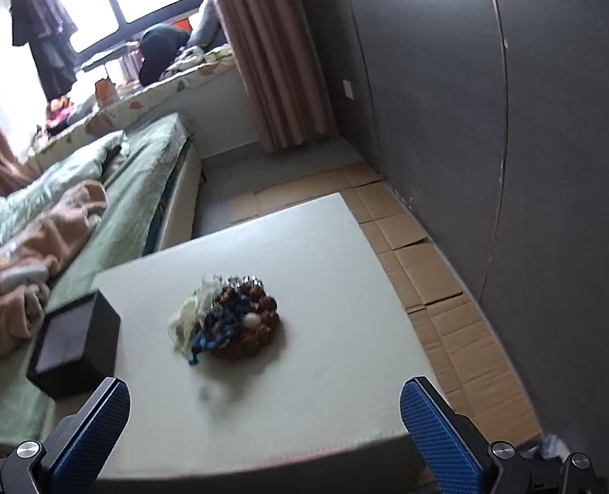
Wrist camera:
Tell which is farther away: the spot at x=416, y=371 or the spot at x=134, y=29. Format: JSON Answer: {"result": "spot at x=134, y=29"}
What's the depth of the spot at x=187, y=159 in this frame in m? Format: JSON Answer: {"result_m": 1.491}
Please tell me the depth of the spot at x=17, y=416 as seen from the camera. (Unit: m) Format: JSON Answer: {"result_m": 0.276}
